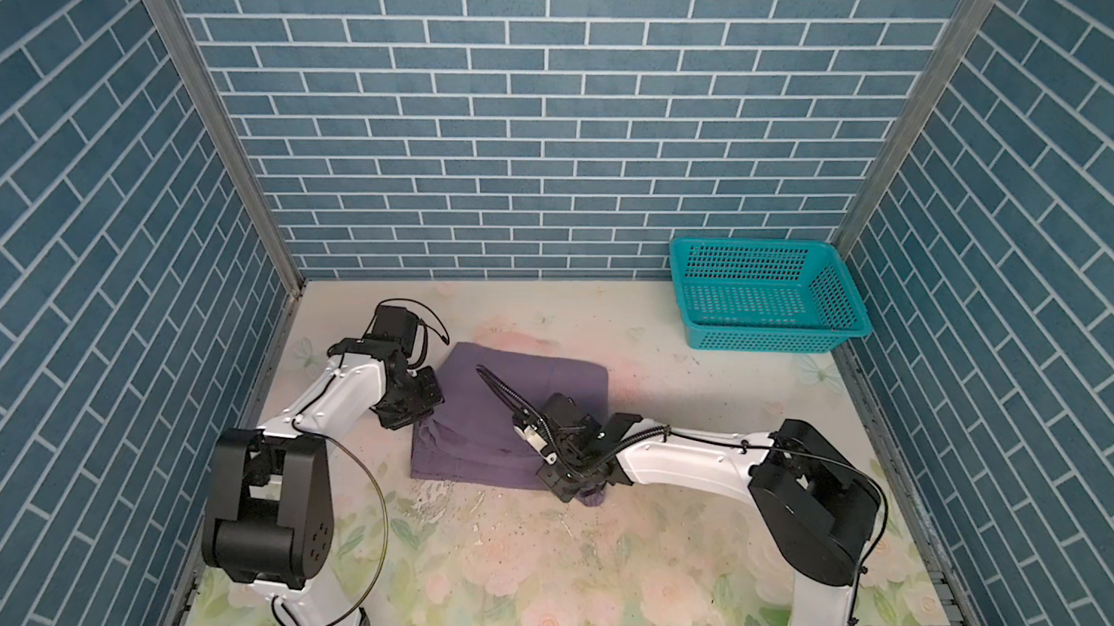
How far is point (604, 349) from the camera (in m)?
1.121
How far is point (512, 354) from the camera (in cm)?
111.5
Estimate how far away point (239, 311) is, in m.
1.057
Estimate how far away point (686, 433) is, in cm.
60.5
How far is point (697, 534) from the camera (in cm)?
88.2
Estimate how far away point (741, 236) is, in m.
1.178
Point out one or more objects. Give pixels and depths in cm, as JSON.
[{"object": "teal plastic basket", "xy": [761, 278], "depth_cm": 122.8}]
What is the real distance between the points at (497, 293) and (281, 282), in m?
0.481
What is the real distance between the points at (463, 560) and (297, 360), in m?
0.533
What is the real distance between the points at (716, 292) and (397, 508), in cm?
79.5
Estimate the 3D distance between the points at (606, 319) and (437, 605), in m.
0.631
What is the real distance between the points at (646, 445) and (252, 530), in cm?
39.8
